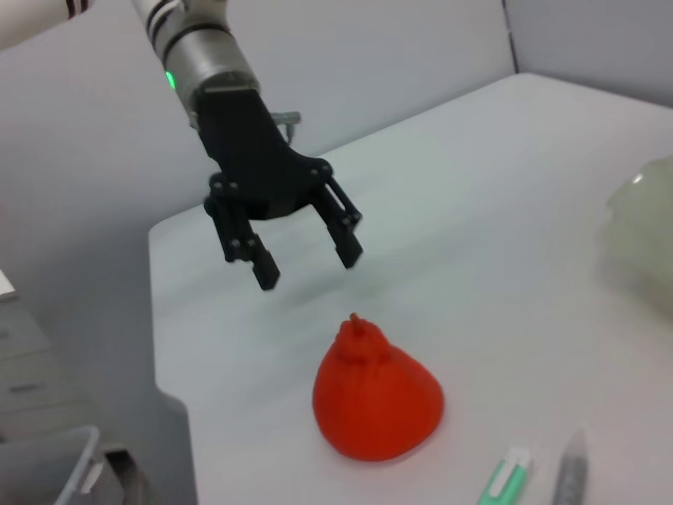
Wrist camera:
1. what is distance of the surface at 54,261 to the camera
No need to be exact. Reply in plain English.
Close to 877 mm.
2. Who's farther from the camera here, the surface at 374,241 or the surface at 429,484? Reply in plain English.
That's the surface at 374,241.
3. I want to know how far the surface at 325,247 is from the camera. No need to be exact. Reply in plain English.
It's roughly 674 mm from the lens.
4. Given the surface at 106,430 and the surface at 604,436, return the one farther from the camera. Reply in plain English.
That's the surface at 106,430.
5. i need the depth for the surface at 472,436
No need to be exact. Reply in plain English.
About 394 mm.
